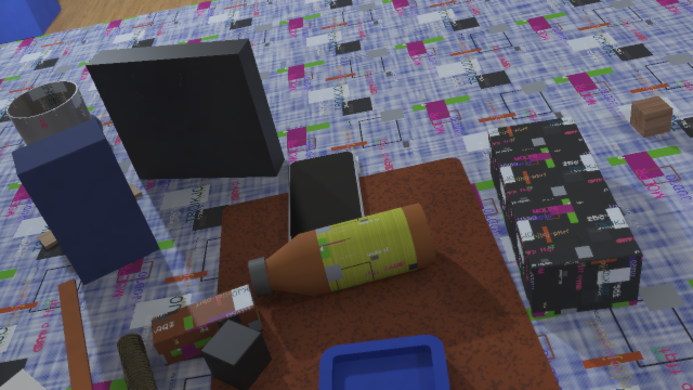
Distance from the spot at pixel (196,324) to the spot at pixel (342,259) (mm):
121
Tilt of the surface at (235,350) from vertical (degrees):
90
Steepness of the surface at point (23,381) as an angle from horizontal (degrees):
0
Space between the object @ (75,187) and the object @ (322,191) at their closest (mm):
126
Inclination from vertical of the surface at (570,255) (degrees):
90
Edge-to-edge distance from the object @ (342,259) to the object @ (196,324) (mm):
3
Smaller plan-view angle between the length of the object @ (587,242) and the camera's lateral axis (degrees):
90
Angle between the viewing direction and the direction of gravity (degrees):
53
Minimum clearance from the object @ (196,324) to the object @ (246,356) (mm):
6
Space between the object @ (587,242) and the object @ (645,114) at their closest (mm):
75
